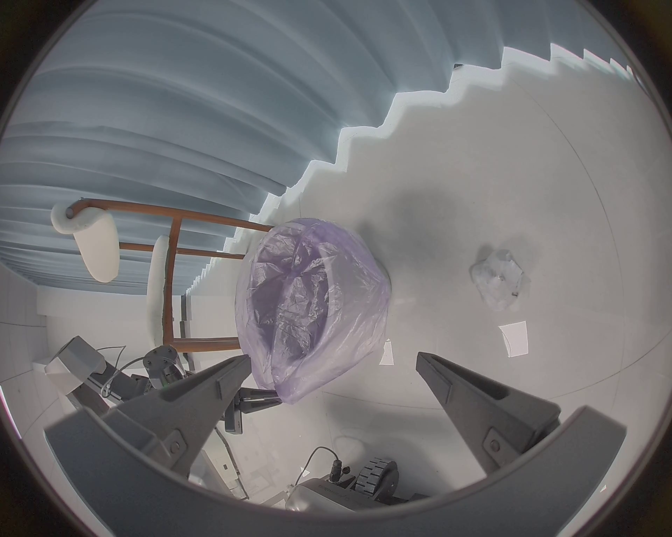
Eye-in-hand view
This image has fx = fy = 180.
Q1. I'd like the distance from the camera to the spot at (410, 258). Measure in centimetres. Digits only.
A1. 38.2

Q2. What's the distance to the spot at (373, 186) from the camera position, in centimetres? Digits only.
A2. 44.7

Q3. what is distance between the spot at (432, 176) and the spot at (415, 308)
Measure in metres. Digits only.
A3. 0.294

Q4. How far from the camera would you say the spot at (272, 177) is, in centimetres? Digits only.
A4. 58.1

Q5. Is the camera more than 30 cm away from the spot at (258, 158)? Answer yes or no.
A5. yes

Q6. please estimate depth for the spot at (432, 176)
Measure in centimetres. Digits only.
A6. 34.5

